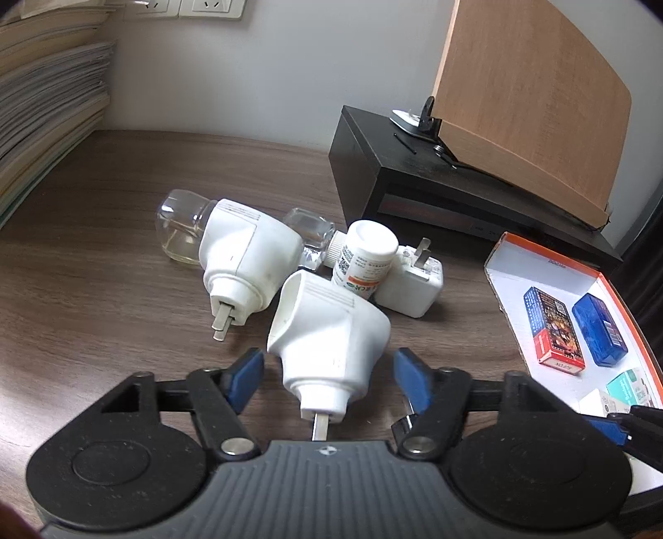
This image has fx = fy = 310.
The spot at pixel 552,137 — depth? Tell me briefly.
Approximately 0.284 m.
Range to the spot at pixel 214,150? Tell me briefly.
0.332 m or so.
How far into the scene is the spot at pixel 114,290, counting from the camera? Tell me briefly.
Close to 0.167 m.
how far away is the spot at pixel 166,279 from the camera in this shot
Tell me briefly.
Looks like 0.186 m.
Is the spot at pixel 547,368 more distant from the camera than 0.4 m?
no
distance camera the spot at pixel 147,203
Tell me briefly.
Roughly 0.233 m.
